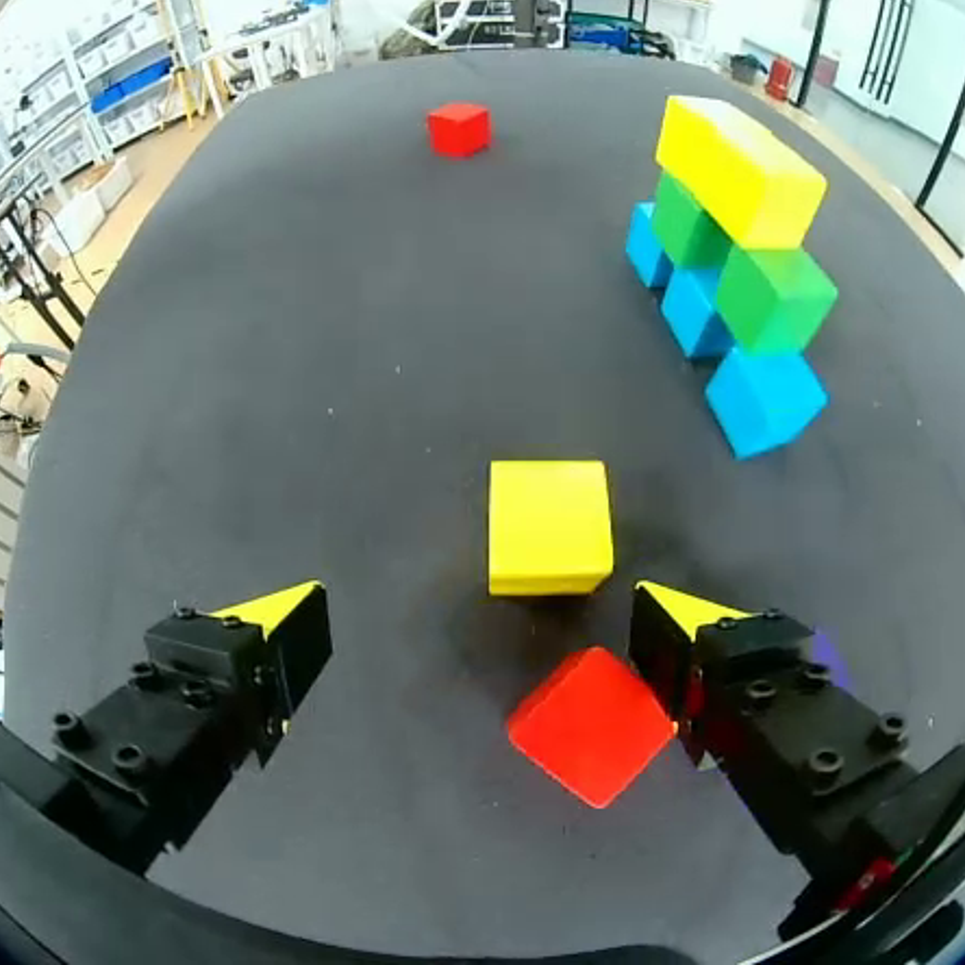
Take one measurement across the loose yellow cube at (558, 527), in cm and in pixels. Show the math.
Actual size ≈ 3.0 cm
Endpoints: (489, 529), (610, 527)
Size in the image = √((610 − 489)² + (529 − 527)²) = 121 px
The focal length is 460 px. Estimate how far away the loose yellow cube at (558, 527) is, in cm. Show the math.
Distance = focal length × actual size / size in the image = 460 × 3.0 / 121 = 11.4 cm
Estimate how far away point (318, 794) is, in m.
0.094
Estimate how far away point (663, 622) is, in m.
0.091
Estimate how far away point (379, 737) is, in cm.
10.5
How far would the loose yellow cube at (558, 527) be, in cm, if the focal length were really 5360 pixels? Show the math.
Distance = focal length × actual size / size in the image = 5360 × 3.0 / 121 = 132.9 cm
